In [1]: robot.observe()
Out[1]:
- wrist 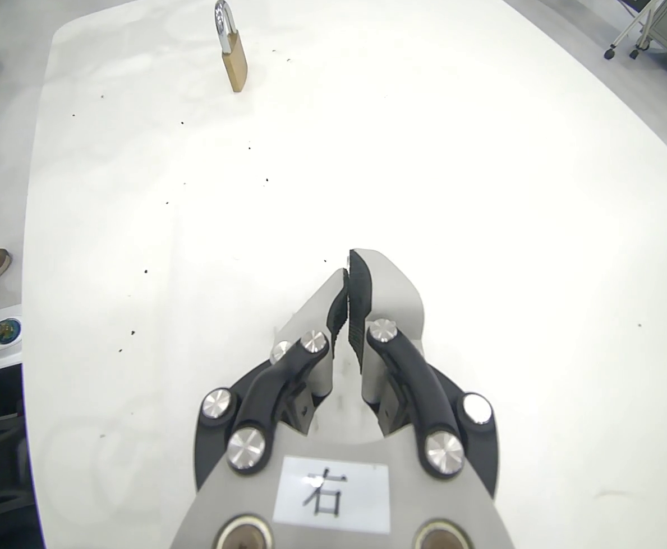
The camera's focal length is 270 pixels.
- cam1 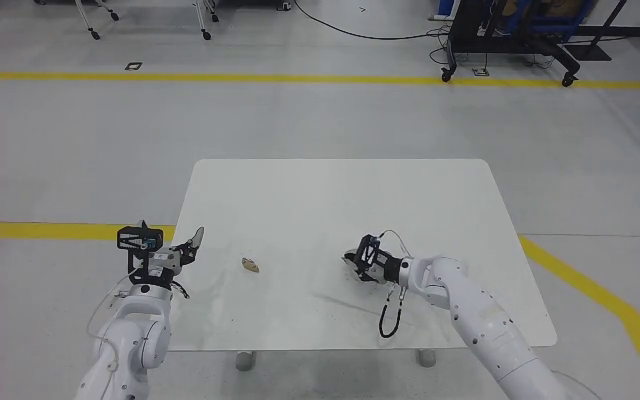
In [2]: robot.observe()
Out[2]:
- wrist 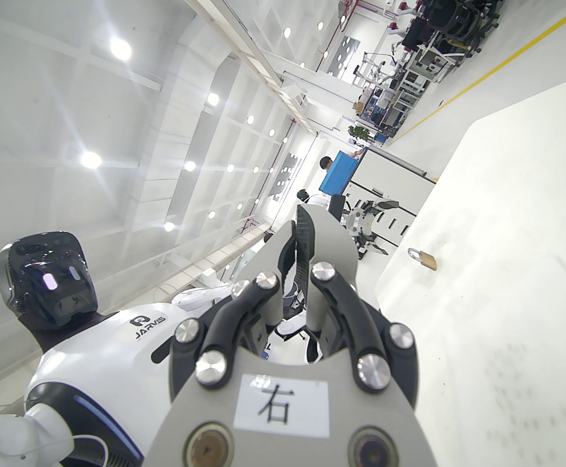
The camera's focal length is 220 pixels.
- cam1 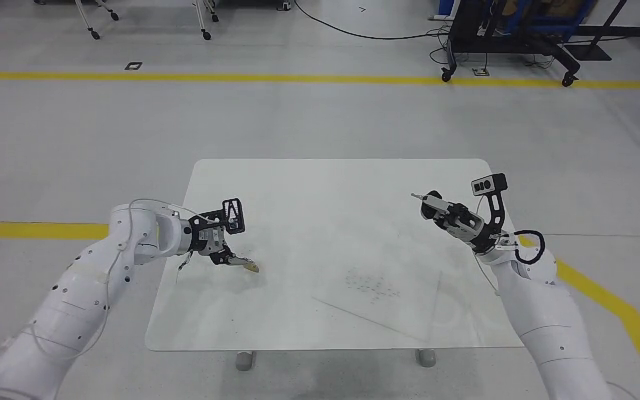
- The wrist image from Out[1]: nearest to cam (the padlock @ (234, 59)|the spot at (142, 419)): The spot at (142, 419).
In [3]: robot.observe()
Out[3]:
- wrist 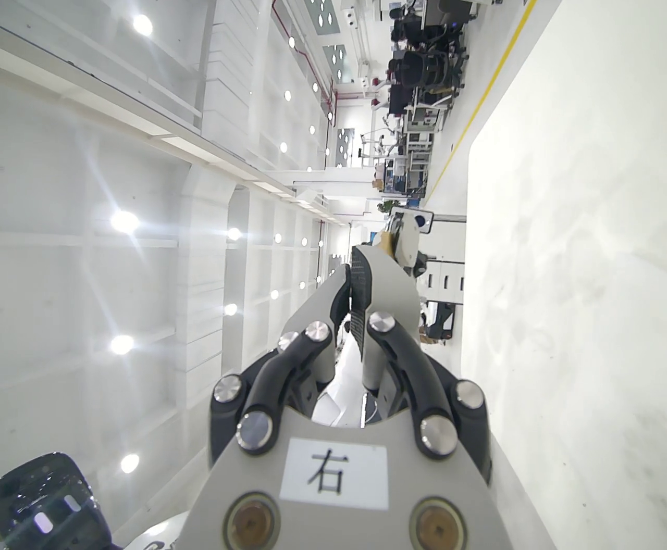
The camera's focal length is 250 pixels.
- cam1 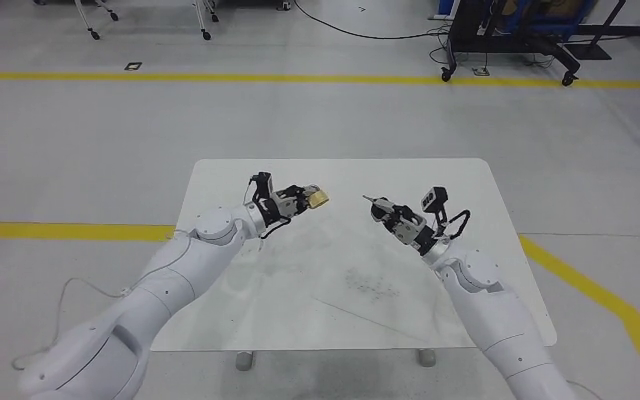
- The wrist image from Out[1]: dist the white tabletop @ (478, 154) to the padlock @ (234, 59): 22.6 cm.
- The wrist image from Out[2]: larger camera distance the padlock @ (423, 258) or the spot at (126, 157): The spot at (126, 157).
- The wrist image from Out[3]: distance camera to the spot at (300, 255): 690.4 cm.
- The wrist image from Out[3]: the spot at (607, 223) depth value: 20.5 cm.
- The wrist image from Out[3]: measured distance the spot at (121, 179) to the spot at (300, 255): 446.5 cm.
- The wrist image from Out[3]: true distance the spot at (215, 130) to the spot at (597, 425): 466.0 cm.
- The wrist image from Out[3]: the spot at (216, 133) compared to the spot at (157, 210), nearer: The spot at (157, 210).
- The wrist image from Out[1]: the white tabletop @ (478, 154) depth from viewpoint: 22.2 cm.
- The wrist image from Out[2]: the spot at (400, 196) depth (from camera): 204.3 cm.
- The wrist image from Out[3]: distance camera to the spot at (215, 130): 373.7 cm.
